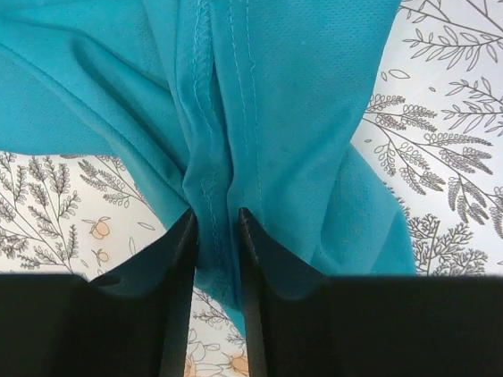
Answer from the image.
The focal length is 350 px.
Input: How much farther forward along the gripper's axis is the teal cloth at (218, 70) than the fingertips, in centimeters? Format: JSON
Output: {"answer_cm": 3.4}
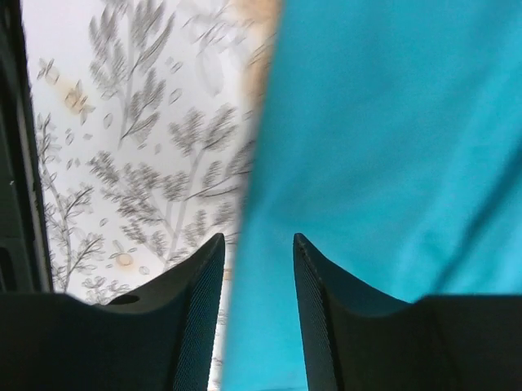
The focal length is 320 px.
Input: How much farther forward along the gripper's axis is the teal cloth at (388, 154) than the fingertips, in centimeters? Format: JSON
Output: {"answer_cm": 4.2}
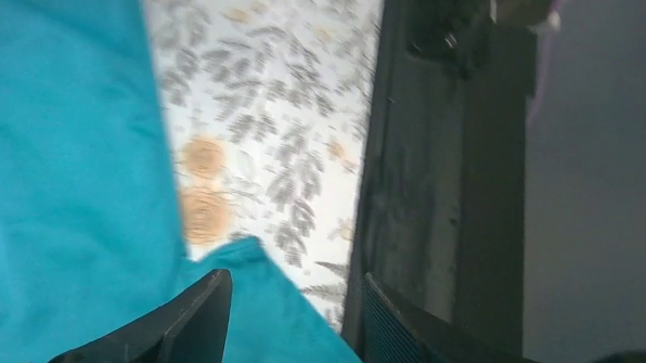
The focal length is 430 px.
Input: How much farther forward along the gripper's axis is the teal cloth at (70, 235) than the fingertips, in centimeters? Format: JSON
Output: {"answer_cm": 8.8}
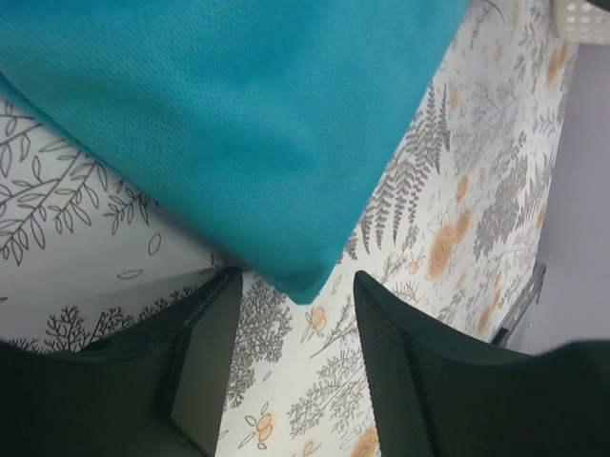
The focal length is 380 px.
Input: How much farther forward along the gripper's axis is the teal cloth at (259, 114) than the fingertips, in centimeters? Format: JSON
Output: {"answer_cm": 2.3}
